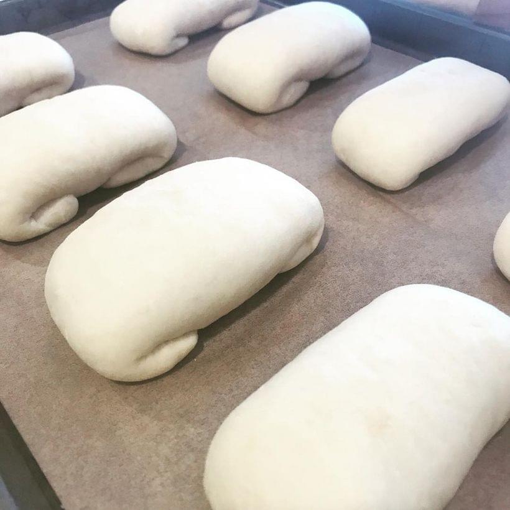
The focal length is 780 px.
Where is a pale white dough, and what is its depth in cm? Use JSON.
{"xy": [176, 262], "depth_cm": 25.9}
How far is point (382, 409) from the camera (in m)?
0.23
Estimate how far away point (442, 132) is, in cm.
31.6
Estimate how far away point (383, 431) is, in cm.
22.4
